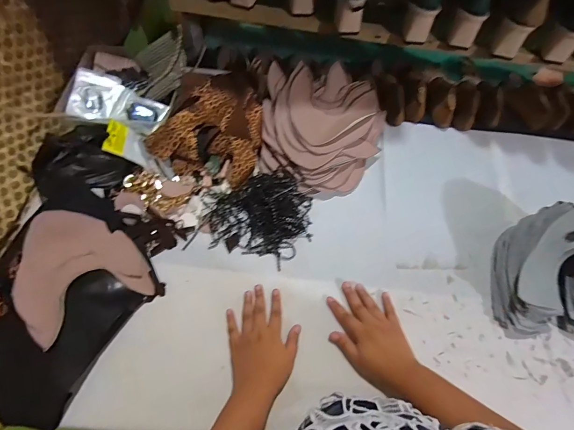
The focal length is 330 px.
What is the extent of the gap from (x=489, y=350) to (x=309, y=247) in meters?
0.310

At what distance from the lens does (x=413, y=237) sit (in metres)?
0.571

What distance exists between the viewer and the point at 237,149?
57.1 cm

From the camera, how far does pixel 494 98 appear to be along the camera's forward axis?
2.164ft

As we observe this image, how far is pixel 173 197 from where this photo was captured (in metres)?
0.562

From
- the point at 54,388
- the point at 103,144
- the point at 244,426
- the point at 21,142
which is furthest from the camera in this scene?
the point at 21,142

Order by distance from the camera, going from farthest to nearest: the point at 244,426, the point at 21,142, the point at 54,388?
the point at 21,142 → the point at 54,388 → the point at 244,426

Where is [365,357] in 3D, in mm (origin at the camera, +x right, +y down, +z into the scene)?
(110, 199, 456)

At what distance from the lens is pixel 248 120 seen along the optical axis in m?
0.596

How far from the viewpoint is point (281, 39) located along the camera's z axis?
3.282 ft

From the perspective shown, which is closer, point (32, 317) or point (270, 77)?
point (32, 317)

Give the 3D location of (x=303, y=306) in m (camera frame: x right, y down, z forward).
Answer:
(0.025, 0.143, 0.511)

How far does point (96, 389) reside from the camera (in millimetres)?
437

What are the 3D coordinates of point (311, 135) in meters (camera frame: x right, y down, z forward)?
(0.045, -0.145, 0.596)

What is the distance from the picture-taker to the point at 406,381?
42.3 cm

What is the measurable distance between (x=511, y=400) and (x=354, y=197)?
37.6 cm

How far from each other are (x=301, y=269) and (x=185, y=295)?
0.189 metres

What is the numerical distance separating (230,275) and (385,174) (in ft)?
1.146

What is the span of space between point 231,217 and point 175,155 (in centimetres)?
14.3

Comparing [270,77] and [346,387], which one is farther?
[270,77]

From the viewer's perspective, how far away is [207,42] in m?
0.943

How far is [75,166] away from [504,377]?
2.353 feet
